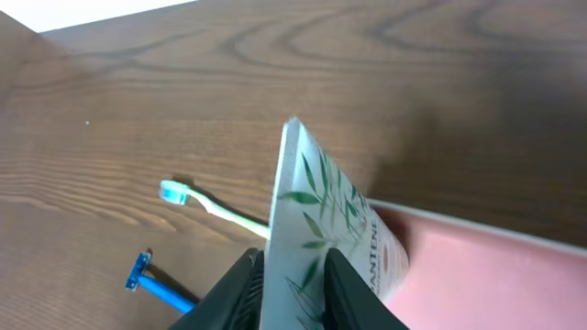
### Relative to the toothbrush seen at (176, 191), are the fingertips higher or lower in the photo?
lower

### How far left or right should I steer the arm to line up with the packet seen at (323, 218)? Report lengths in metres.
right 0.010 metres

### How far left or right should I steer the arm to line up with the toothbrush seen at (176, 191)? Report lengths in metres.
left 0.134 metres

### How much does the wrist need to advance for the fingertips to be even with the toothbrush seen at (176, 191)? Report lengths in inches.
8.9 inches

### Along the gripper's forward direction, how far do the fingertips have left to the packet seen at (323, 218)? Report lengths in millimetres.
7 millimetres

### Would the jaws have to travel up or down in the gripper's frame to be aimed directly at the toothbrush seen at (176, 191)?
down

